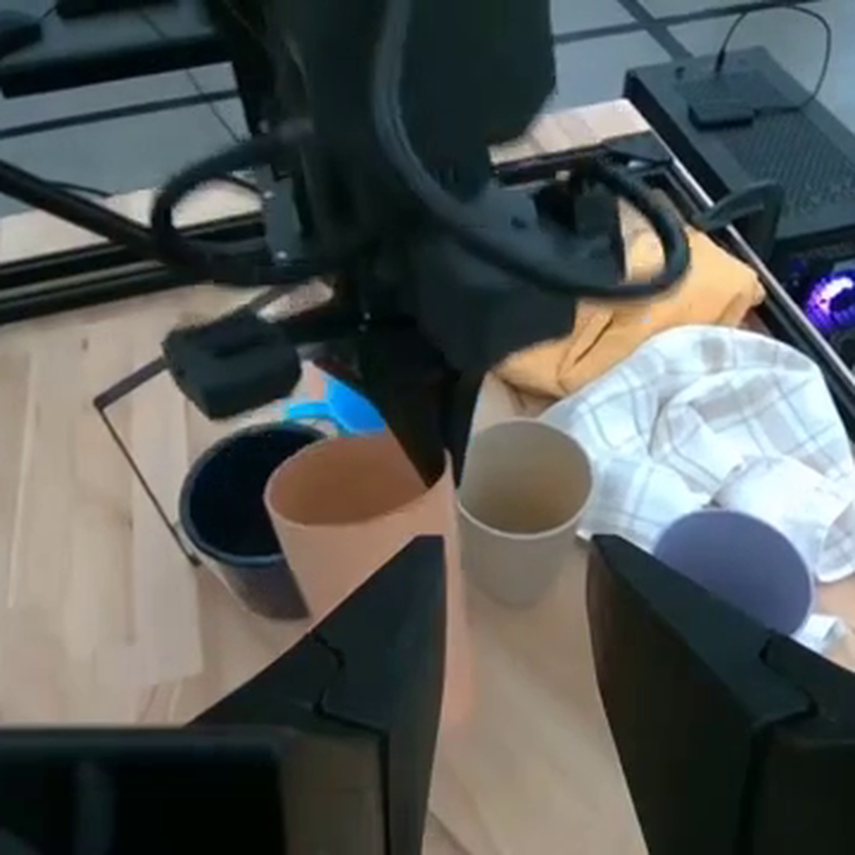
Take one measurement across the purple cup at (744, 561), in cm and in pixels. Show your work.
Real size: about 7.2 cm
Opposite edges: (678, 521), (814, 604)
Apparent size = sqrt((814 - 678)^2 + (604 - 521)^2) = 159 px
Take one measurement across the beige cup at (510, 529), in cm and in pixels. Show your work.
Real size: about 11.2 cm
Opposite edges: (491, 594), (543, 424)
Apparent size = sqrt((543 - 491)^2 + (594 - 424)^2) = 178 px
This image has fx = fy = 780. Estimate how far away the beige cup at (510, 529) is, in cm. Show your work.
Distance = focal length * real size / apparent size = 780 * 11.2 / 178 = 49.1 cm
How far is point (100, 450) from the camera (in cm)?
65.6
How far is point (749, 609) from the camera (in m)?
0.40
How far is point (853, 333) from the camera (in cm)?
127.0
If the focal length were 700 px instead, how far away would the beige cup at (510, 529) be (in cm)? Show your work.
Distance = focal length * real size / apparent size = 700 * 11.2 / 178 = 44.0 cm
